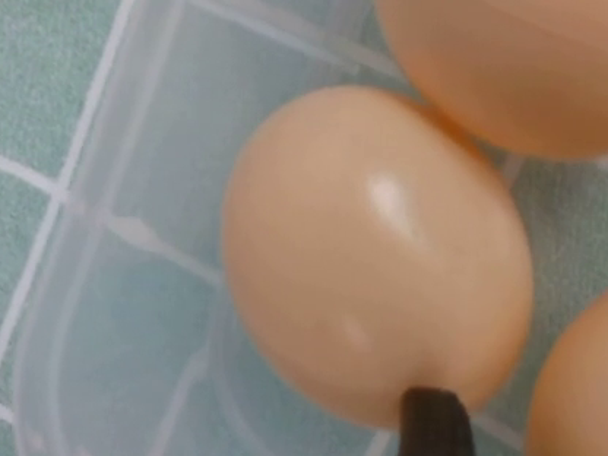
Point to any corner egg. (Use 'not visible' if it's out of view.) x=371, y=249
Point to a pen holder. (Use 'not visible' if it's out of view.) not visible
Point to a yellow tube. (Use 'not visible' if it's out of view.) not visible
